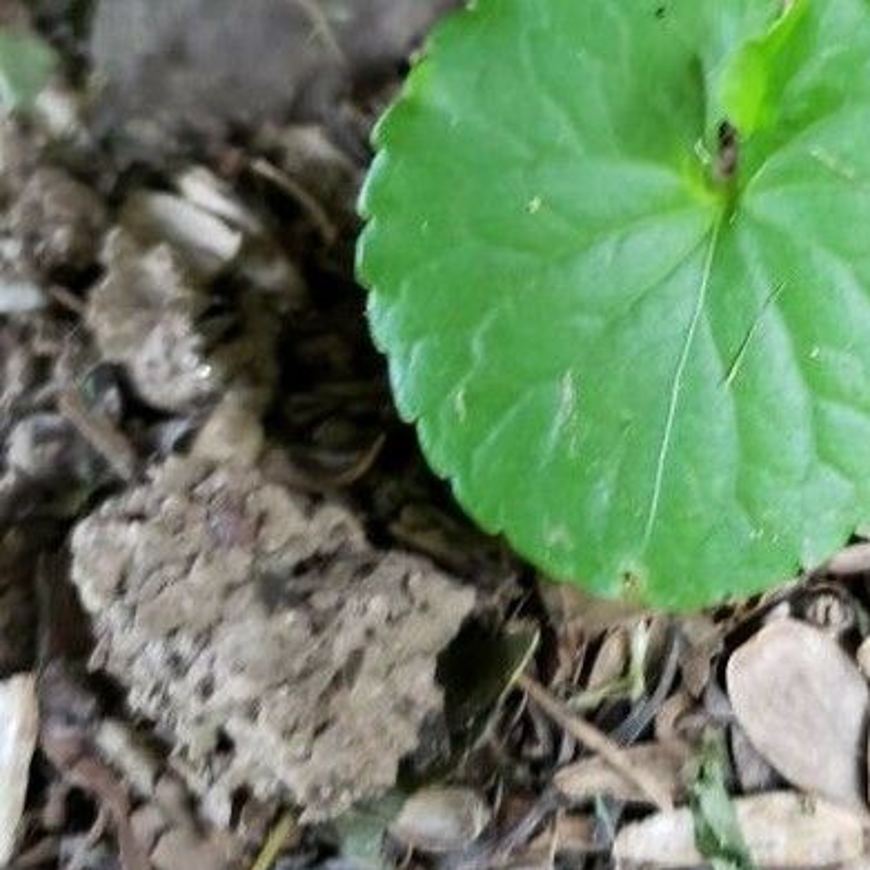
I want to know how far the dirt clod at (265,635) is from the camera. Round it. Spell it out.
fourteen centimetres
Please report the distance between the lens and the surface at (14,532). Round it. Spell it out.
fifteen centimetres
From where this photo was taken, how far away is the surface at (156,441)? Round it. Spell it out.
fifteen centimetres
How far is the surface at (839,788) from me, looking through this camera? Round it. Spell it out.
fifteen centimetres
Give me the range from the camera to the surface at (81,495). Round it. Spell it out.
fifteen centimetres
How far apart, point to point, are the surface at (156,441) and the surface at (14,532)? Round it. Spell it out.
one centimetre
